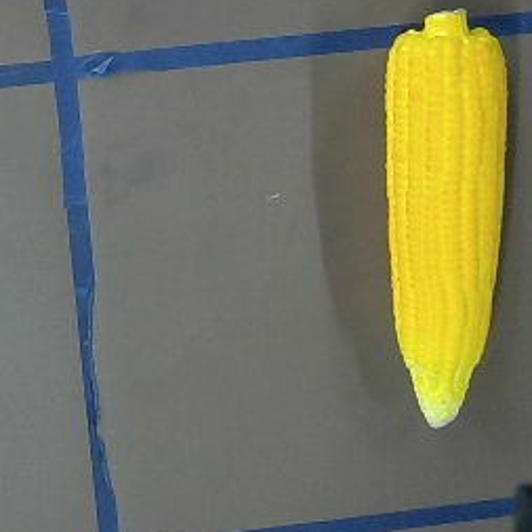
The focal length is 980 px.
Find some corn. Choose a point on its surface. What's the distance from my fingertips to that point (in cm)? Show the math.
Where the fingertips would meet: at (211, 512), depth ≈ 16.0 cm
Corn: at (444, 68), depth ≈ 40.6 cm
Ahead = object depth - fingertip depth = 40.6 - 16.0 = 24.6 cm
Right of the fingertips ≈ 11.6 cm
Down from the fingertips ≈ -9.6 cm
Total distance = √(ahead² + right² + down²) = √(24.6² + 11.6² + (-9.6)²) = 28.8 cm
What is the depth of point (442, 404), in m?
0.445
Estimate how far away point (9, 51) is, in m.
0.433
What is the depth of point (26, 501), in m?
0.472
